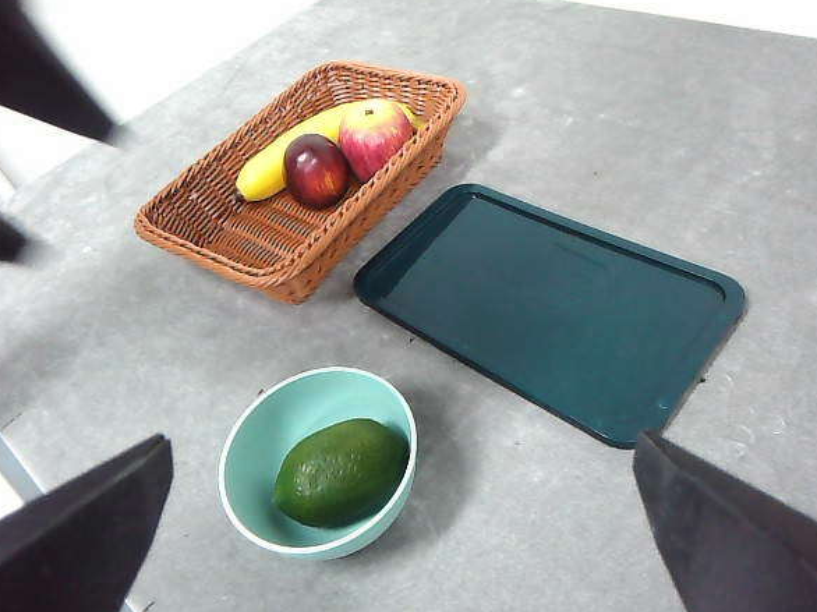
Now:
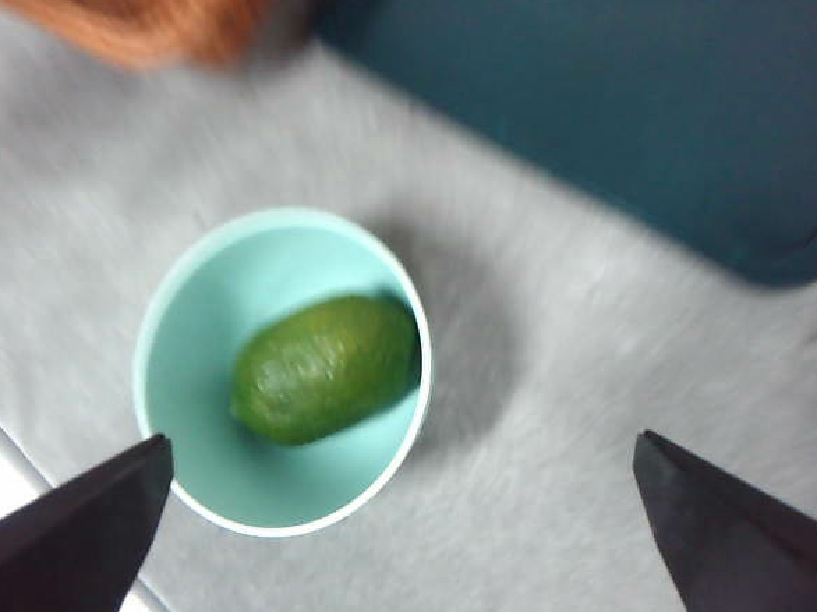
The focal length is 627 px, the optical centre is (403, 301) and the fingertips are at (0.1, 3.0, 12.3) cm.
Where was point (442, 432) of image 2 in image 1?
[413, 531]
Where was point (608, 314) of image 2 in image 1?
[526, 458]
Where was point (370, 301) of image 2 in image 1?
[379, 423]
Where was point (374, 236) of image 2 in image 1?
[387, 381]
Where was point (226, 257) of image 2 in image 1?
[289, 391]
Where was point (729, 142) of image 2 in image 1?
[597, 364]
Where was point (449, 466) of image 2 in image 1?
[417, 555]
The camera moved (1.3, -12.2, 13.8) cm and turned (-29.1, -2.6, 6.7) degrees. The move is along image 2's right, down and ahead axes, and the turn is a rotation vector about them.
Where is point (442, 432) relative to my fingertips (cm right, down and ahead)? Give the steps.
Same point in image 1: (413, 531)
Lens distortion: small
Corrected for the turn = (413, 531) rotated by (29.1, 2.6, -6.7) degrees = (448, 199)
Disparity in y = 199 − 432 = -233 px
Pixels from centre = 199 − 301 = -102 px
Depth = (focal length × move down − pixels from centre × move ahead) ÷ disparity = (627 × (-12.2) − (-102) × 13.8) ÷ (-233) = (-7649.4 − (-1407.6)) ÷ (-233) = -6241.8 ÷ (-233) = 26.8 cm
Right of the camera = (x − centre x) × depth ÷ focal length = (442 − 403) × 26.8 ÷ 627 = 1.7 cm
Down from the camera = (y − centre y) × depth ÷ focal length = (432 − 301) × 26.8 ÷ 627 = 5.6 cm
Offset = (right, down, depth) − fingertips = (1.7, 5.6, 26.8) − (0.1, 3.0, 12.3) = (1.6, 2.6, 14.5) cm
Would the fingertips close on that exact spot? no
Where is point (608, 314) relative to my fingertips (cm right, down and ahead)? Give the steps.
Same point in image 1: (526, 458)
Lens distortion: small
Corrected for the turn = (526, 458) rotated by (29.1, 2.6, -6.7) degrees = (556, 115)
Disparity in y = 115 − 314 = -199 px
Pixels from centre = 115 − 301 = -186 px
Depth = (focal length × move down − pixels from centre × move ahead) ÷ disparity = (627 × (-12.2) − (-186) × 13.8) ÷ (-199) = (-7649.4 − (-2566.8)) ÷ (-199) = -5082.6 ÷ (-199) = 25.5 cm
Right of the camera = (x − centre x) × depth ÷ focal length = (608 − 403) × 25.5 ÷ 627 = 8.3 cm
Down from the camera = (y − centre y) × depth ÷ focal length = (314 − 301) × 25.5 ÷ 627 = 0.5 cm
Offset = (right, down, depth) − fingertips = (8.3, 0.5, 25.5) − (0.1, 3.0, 12.3) = (8.2, -2.5, 13.2) cm
Would the fingertips close on that exact spot? no
